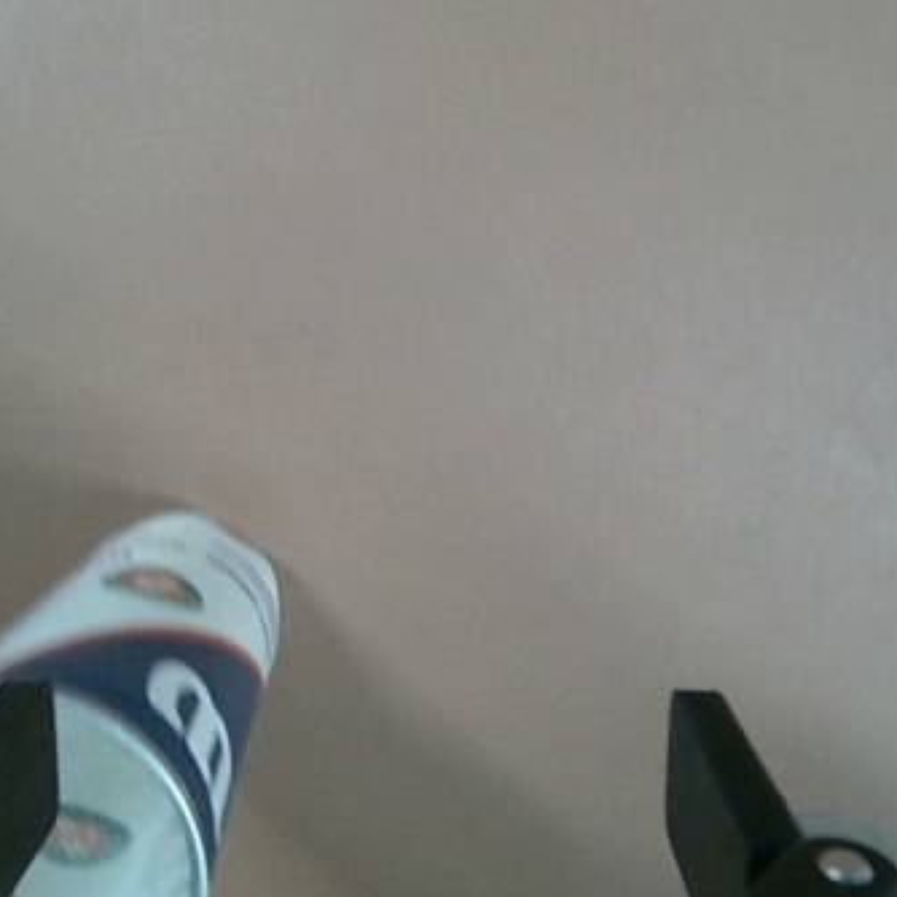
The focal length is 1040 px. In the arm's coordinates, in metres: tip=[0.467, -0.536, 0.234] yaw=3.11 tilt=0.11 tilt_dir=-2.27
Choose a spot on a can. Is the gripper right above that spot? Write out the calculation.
Can: at (157, 640)
Going straight down, the gripper lands at: (363, 516)
Offset right in the picture ≈ -0.049 m
Offset up in the picture ≈ -0.006 m
Picture right, in the arm's axes = (cos(yaw), sin(yaw)) = (cos(3.11), sin(3.11)) = (-1.000, 0.032)
Picture up, in the arm's axes = (-sin(yaw), cos(yaw)) = (-0.032, -1.000)
Move = offset right × picture right + offset up × picture up = -0.049 × (-1.000, 0.032) + (-0.006) × (-0.032, -1.000) = (0.049, 0.004) m
New position = tip + move = (0.467, -0.536) + (0.049, 0.004) = (0.516, -0.532) m
Distance to move = √(0.049² + 0.004²) = 0.049 m
Lined up (within 0.02 m)? 0.049 ≥ 0.02, so no
